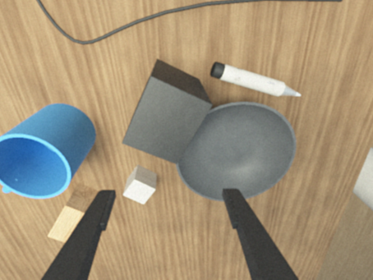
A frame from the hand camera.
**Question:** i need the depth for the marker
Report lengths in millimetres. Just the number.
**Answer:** 227

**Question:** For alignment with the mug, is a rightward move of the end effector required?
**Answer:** no

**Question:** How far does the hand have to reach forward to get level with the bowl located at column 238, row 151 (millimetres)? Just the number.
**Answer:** 150

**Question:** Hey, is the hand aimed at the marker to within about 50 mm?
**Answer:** no

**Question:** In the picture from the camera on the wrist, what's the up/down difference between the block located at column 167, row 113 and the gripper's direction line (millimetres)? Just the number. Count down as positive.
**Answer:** -20

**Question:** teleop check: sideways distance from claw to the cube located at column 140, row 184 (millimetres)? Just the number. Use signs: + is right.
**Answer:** -38

